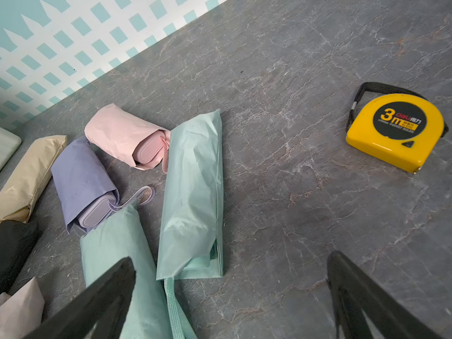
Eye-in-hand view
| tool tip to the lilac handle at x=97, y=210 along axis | 147 mm |
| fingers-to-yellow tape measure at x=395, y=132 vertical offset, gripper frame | up: 39 mm |
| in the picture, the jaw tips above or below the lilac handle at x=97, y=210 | below |
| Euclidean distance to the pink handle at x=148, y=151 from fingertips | 222 mm |
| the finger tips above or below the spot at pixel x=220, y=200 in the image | below |
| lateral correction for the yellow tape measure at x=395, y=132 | right |
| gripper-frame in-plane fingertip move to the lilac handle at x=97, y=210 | left: 184 mm; down: 84 mm |
